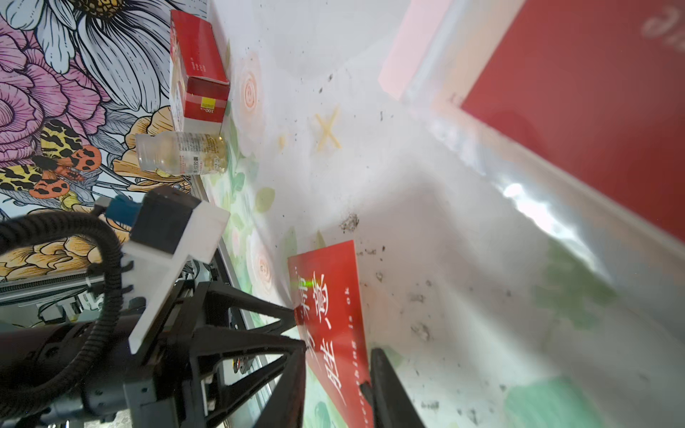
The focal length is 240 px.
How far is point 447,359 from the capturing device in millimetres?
115

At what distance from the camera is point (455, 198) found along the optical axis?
0.331ft

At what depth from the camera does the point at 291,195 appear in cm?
20.9

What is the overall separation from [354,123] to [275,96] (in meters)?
0.10

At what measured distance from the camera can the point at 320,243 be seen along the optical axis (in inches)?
7.23

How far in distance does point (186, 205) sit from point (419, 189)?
0.442ft

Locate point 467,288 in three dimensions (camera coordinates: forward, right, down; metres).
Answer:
(0.103, 0.056, 0.026)

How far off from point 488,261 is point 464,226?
1.5 centimetres

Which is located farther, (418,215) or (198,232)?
(198,232)

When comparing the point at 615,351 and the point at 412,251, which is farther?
the point at 412,251

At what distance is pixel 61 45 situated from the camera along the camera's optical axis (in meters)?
0.33

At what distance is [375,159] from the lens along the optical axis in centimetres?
13.2

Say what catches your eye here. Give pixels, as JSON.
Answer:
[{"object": "small clear bottle", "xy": [177, 154]}]

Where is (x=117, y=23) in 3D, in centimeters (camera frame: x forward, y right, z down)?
(34.1, -31.1, -26.7)

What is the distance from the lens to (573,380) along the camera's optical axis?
0.264ft

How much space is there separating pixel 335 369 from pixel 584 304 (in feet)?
0.44

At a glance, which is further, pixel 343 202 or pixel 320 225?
pixel 320 225

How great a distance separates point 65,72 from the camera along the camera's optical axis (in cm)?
34.4
